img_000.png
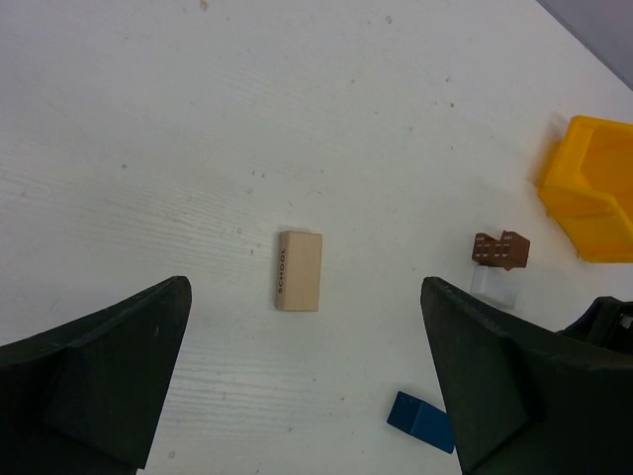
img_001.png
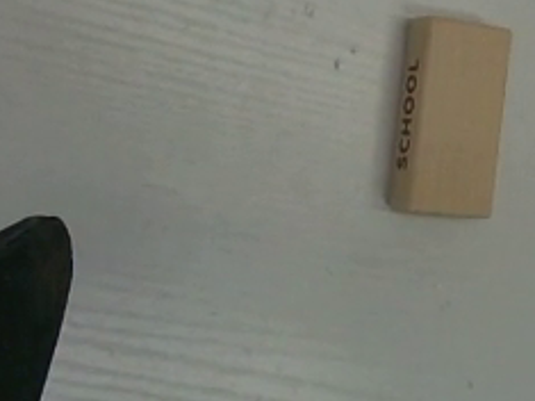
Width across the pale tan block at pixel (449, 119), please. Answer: 33 mm
